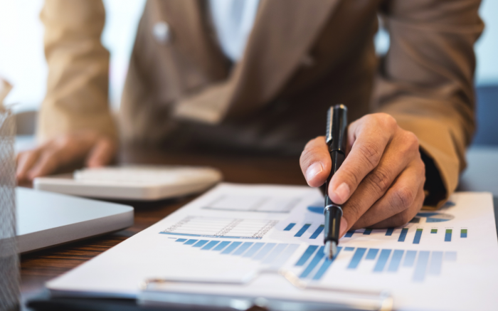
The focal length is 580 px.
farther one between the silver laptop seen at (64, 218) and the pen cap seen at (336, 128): pen cap
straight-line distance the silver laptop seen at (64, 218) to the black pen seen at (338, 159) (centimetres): 18.6
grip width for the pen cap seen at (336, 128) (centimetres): 1.5
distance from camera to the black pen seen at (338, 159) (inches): 15.6
